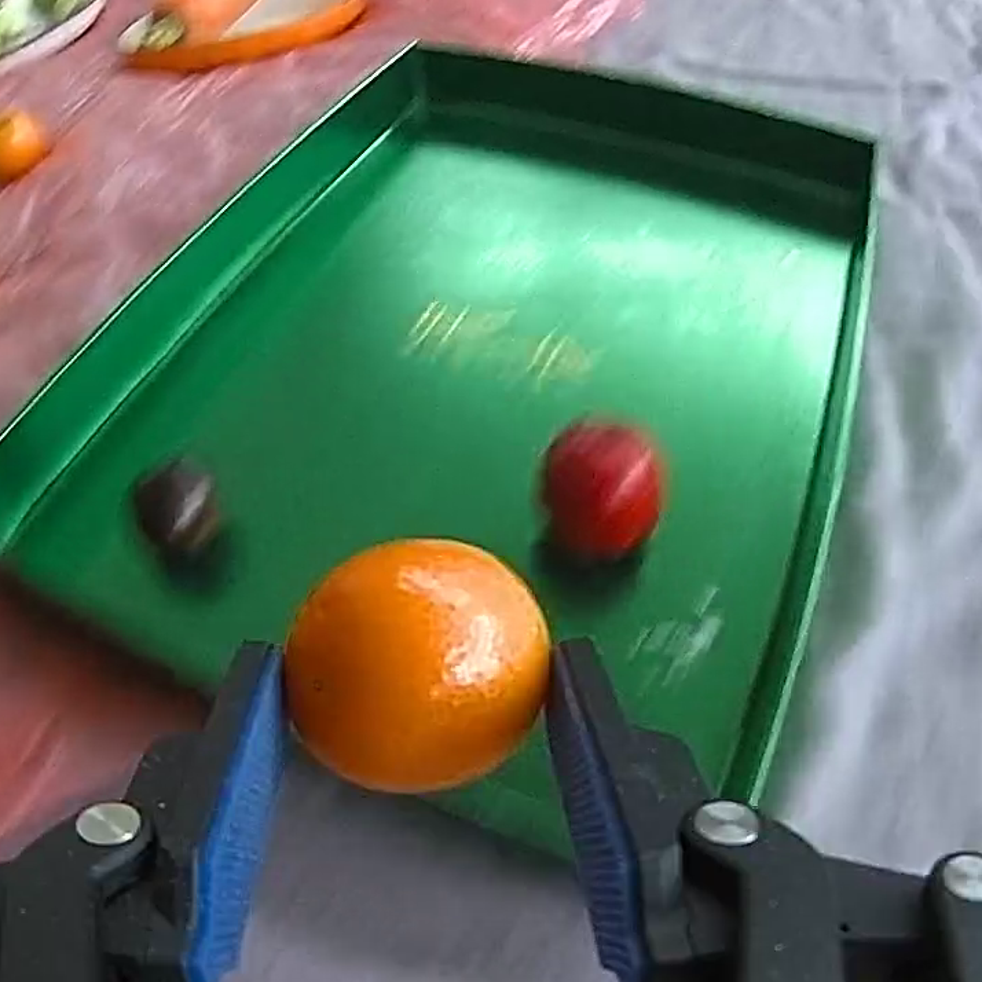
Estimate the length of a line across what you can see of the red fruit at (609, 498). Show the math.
Physical size ≈ 3.2 cm
Opposite edges: (538, 493), (665, 502)
Size in pixels = √((665 − 538)² + (502 − 493)²) = 127 px
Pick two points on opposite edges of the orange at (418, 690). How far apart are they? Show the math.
Physical size ≈ 3.7 cm
Opposite edges: (418, 539), (418, 795)
Size in pixels = 795 − 539 = 256 px
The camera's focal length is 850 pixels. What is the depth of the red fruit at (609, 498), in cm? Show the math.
Distance = focal length × physical size ÷ size in pixels = 850 × 3.2 ÷ 127 = 21.4 cm
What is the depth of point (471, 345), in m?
0.28
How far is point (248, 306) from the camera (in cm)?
30.0
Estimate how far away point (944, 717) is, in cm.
17.2
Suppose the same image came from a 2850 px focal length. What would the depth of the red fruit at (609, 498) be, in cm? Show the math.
Distance = focal length × physical size ÷ size in pixels = 2850 × 3.2 ÷ 127 = 71.8 cm
